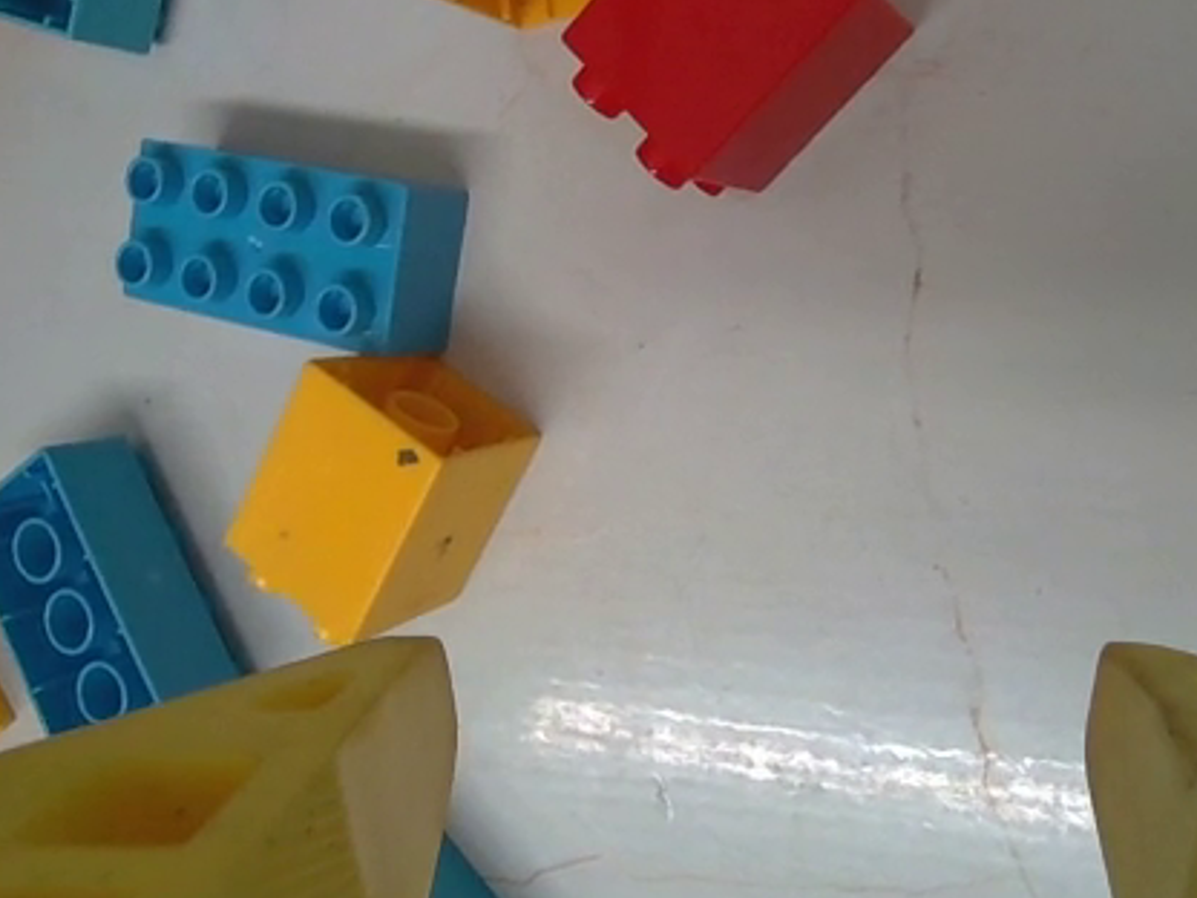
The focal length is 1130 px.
(1) If a zoomed-in crop is centered on the yellow brick located at column 395, row 464 and I want it on the red cube located at column 735, row 33 instead, which way do I slide the crop, left or right?
Solution: right
(2) If only the left half of the picture were kept, would the yellow brick located at column 395, row 464 be cropped out?
Solution: no
(3) If the photo is rotated 90 degrees clockwise, which ends up farther right: the yellow brick located at column 395, row 464 or the red cube located at column 735, row 33?
Solution: the red cube
